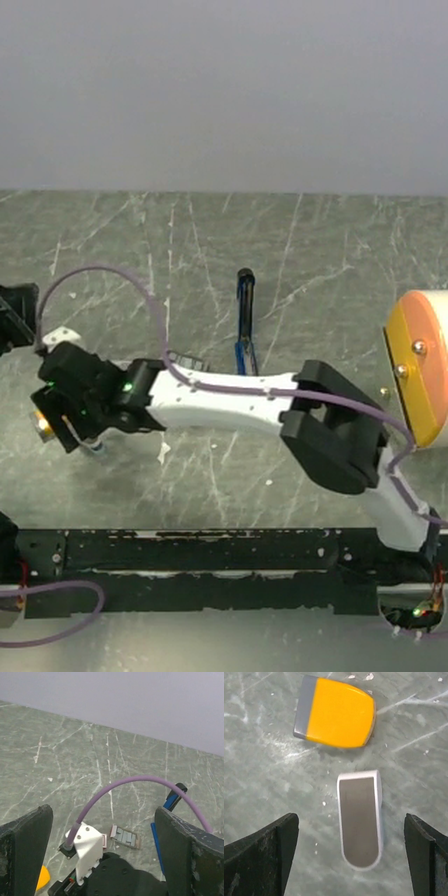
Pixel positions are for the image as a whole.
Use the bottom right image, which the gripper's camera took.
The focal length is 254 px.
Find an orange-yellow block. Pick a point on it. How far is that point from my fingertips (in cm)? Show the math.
Where the fingertips would meet: pixel (350, 819), depth ≈ 14.9 cm
Orange-yellow block: pixel (339, 712), depth ≈ 17.0 cm
Forward = object depth − fingertip depth = 17.0 − 14.9 = 2.1 cm
Right of the fingertips ≈ -0.9 cm
Down from the fingertips ≈ -6.9 cm
Total distance = √(forward² + right² + down²) = √(2.1² + (-0.9)² + (-6.9)²) = 7.3 cm
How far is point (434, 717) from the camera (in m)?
0.179
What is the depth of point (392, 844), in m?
0.203
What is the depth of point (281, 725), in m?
0.201
